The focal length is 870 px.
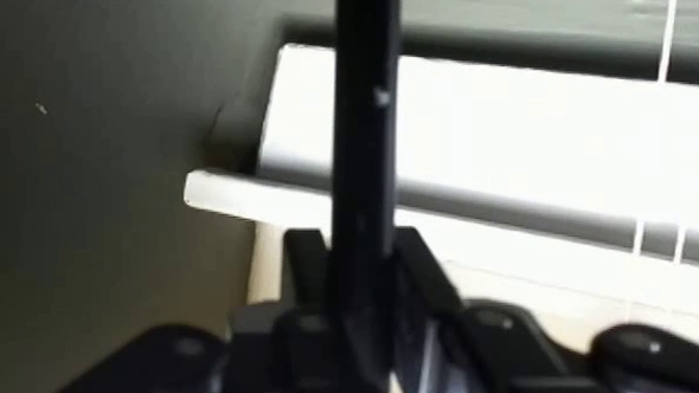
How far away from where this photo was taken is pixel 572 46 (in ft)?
1.196

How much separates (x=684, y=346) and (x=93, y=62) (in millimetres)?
386

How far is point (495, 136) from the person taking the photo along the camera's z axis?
0.365 m

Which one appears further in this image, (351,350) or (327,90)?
(327,90)

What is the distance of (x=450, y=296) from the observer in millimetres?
141

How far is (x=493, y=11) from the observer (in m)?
0.376

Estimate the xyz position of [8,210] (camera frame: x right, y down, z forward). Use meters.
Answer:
(-0.202, 0.008, 0.492)

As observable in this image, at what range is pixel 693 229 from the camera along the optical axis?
1.112 ft

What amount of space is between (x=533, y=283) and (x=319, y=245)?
0.235 meters

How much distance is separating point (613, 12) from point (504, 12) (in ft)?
0.134

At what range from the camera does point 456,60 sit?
382mm

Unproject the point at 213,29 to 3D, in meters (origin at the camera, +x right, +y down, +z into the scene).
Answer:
(-0.067, -0.083, 0.426)

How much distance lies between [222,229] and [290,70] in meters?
0.088

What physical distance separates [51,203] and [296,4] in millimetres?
187

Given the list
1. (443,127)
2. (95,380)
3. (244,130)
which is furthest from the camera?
(244,130)

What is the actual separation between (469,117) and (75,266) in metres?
0.241

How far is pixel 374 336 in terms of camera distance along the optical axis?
0.491 ft

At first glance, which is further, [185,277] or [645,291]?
[185,277]

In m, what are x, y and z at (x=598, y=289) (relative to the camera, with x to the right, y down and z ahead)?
(0.089, 0.034, 0.342)

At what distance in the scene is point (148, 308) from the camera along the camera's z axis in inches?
18.03

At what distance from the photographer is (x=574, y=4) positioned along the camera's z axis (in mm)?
363

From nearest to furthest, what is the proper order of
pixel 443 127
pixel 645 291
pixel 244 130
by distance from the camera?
1. pixel 645 291
2. pixel 443 127
3. pixel 244 130

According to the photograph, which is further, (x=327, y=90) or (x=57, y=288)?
(x=57, y=288)
